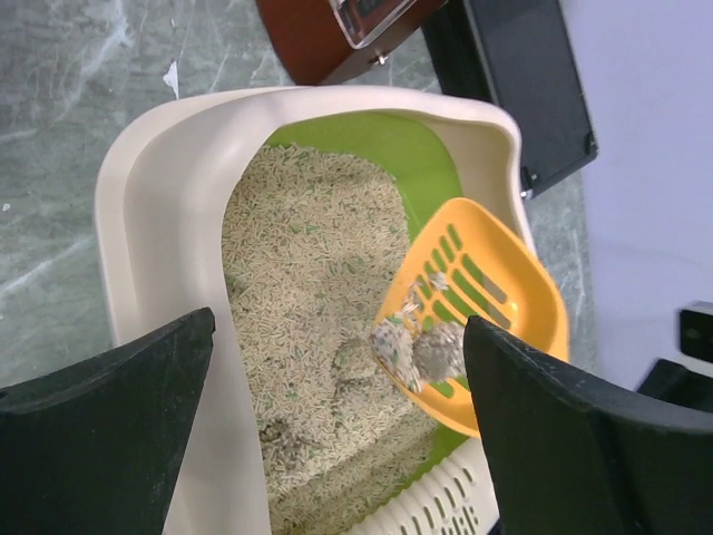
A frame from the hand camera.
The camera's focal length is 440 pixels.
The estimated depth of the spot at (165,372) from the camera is 4 in.
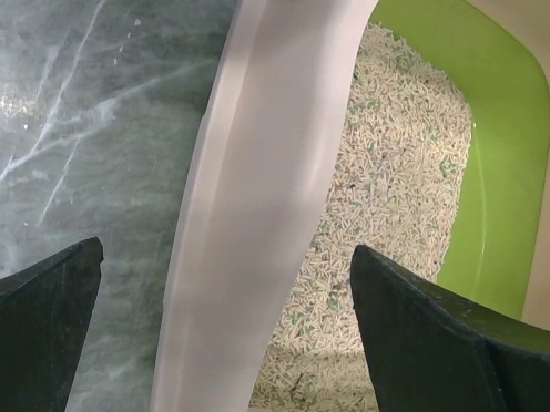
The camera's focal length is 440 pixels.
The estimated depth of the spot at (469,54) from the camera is 14 in.
